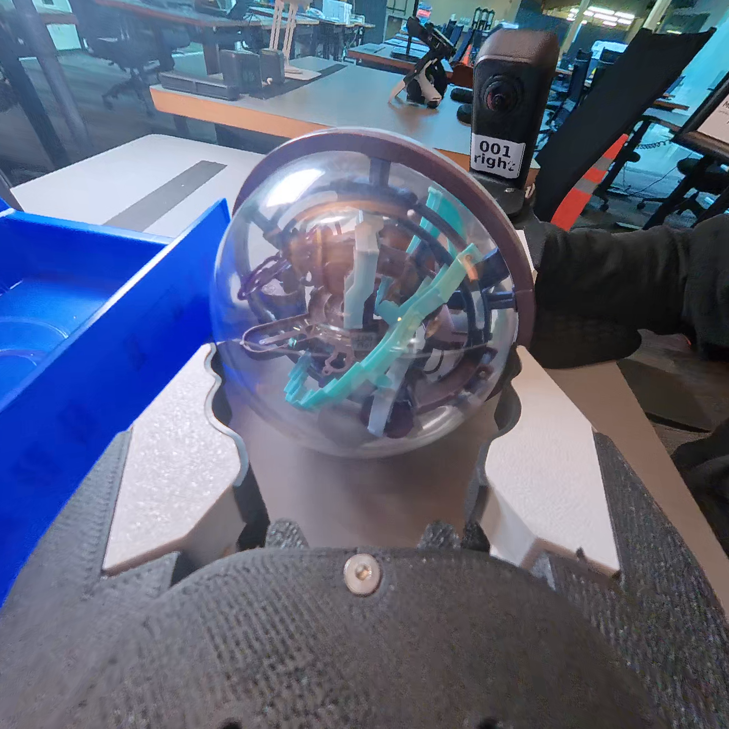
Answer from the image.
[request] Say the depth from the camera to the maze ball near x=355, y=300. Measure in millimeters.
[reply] Around 108mm.
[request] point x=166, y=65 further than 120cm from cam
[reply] yes
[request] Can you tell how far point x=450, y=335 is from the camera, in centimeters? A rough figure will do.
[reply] The camera is 12cm from point x=450, y=335.
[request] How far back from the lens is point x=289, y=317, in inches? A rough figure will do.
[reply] 5in.
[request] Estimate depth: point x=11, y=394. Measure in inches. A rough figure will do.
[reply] 4in or so.
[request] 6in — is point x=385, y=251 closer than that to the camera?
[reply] yes
